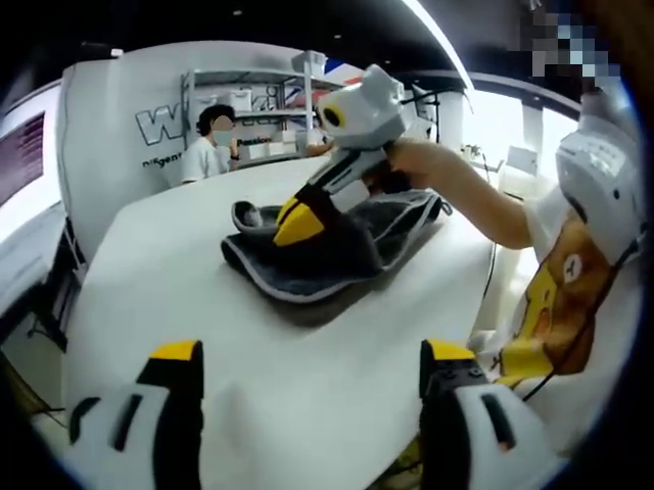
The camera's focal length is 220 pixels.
Prompt: camera distance: the surface at [353, 424] less than the towel @ [337, 245]?
Response: Yes.

Prompt: Depth-wise, which is further back, the surface at [361, 148] or the surface at [140, 197]?
Response: The surface at [140, 197].

Prompt: How much further from the lens than the surface at [241, 417] is the white table @ [203, 306]?
Response: Approx. 9.5cm.

Prompt: Where along the depth axis is the surface at [241, 143], counting from the camera?
Response: Approx. 257.7cm.

Prompt: 100cm — is the surface at [188, 125] closer than that to the camera?
Response: No.

